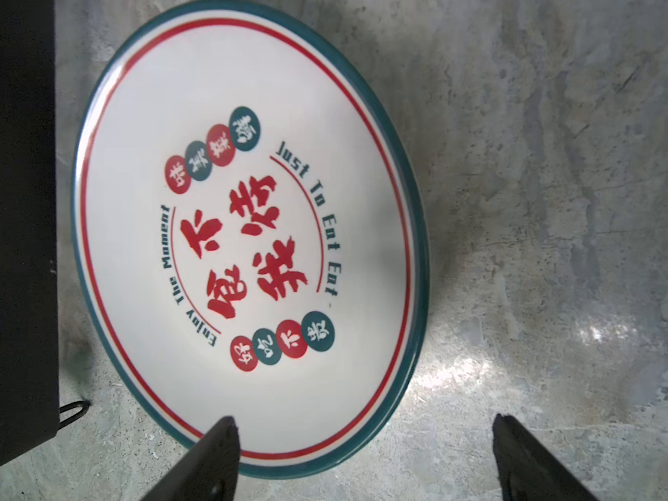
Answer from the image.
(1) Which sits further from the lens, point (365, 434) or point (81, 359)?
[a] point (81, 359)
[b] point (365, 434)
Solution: a
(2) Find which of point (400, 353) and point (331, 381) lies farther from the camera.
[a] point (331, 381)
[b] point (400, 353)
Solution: a
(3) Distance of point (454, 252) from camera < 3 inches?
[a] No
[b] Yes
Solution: a
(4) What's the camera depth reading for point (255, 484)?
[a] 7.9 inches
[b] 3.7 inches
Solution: a
